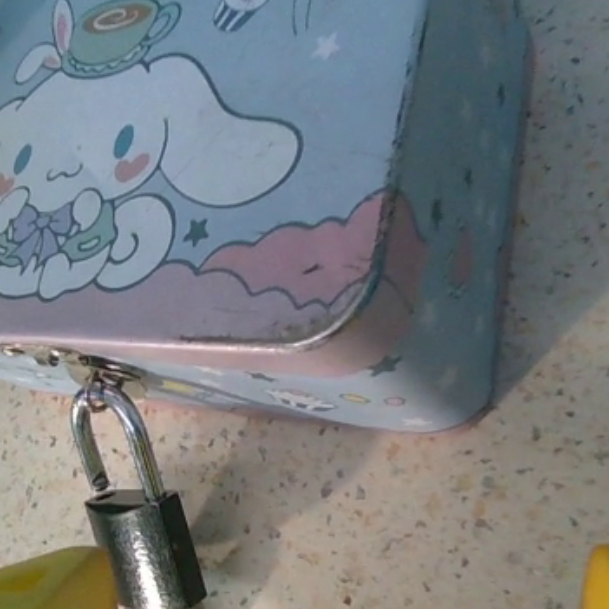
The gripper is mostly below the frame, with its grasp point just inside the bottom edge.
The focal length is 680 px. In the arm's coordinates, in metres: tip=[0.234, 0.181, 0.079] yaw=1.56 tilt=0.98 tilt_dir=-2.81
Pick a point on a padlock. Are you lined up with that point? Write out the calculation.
Padlock: at (144, 540)
Spot straight below the gripper: (488, 605)
Error right in the image ~ -0.075 m
Error up in the image ~ 0.015 m
Image right, in the arm's axes = (cos(yaw), sin(yaw)) = (cos(1.56), sin(1.56)) = (0.011, 1.000)
Image up, in the arm's axes = (-sin(yaw), cos(yaw)) = (-1.000, 0.011)
Move = error right * image right + error up * image up = -0.075 * (0.011, 1.000) + 0.015 * (-1.000, 0.011) = (-0.016, -0.075) m
Goal = tip + move = (0.234, 0.181) + (-0.016, -0.075) = (0.218, 0.106) m
Length of the move = sqrt((-0.016)**2 + (-0.075)**2) = 0.077 m
Lined up (within 0.02 m)? 0.077 >= 0.02, so no
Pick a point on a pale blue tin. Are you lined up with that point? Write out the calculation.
Pale blue tin: at (214, 132)
Spot straight below the gripper: (488, 605)
Error right in the image ~ -0.025 m
Error up in the image ~ 0.083 m
Image right, in the arm's axes = (cos(yaw), sin(yaw)) = (cos(1.56), sin(1.56)) = (0.011, 1.000)
Image up, in the arm's axes = (-sin(yaw), cos(yaw)) = (-1.000, 0.011)
Move = error right * image right + error up * image up = -0.025 * (0.011, 1.000) + 0.083 * (-1.000, 0.011) = (-0.083, -0.024) m
Goal = tip + move = (0.234, 0.181) + (-0.083, -0.024) = (0.151, 0.157) m
Length of the move = sqrt((-0.083)**2 + (-0.024)**2) = 0.086 m
Lined up (within 0.02 m)? 0.086 >= 0.02, so no
